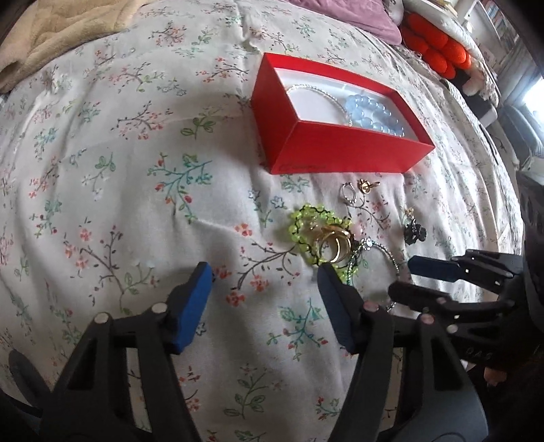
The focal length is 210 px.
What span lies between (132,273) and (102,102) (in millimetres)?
181

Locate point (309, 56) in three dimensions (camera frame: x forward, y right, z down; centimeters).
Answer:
(25.4, 7.3, -24.8)

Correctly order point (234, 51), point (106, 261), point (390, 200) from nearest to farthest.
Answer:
point (106, 261), point (390, 200), point (234, 51)

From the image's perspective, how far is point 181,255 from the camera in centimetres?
11.9

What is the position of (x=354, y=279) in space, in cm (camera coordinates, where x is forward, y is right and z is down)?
(14.5, 7.0, 5.0)

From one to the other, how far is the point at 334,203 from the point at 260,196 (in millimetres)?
62

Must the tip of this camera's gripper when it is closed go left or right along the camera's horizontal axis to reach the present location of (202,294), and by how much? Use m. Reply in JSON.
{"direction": "left", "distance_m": 0.029}

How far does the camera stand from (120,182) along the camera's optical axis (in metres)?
0.13

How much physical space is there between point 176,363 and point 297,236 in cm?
11.7

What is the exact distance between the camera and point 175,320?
6.6cm

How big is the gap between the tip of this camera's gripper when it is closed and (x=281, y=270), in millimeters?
13

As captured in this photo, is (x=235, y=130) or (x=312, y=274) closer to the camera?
(x=312, y=274)

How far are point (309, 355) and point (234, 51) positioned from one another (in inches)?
12.78

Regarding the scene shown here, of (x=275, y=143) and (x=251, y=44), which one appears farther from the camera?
(x=251, y=44)

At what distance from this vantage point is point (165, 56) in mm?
181

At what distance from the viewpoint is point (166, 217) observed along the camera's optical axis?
4.89 inches

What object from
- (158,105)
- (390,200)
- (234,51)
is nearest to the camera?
(158,105)

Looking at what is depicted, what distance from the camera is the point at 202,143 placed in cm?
14.7

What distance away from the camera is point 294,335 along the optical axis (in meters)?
0.12

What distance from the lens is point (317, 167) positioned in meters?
0.16

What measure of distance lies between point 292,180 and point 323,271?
80 millimetres

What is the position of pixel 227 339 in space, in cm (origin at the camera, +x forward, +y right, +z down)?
(10.6, -2.1, 7.4)

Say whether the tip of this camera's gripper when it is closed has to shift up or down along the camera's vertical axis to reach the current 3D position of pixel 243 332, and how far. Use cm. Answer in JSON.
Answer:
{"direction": "down", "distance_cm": 3.5}

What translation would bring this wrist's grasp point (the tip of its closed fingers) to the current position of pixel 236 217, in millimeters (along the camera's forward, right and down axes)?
(7, -17, -33)

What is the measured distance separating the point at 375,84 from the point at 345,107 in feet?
0.24

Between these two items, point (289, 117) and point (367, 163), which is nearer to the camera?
point (289, 117)

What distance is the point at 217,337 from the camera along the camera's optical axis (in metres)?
0.10
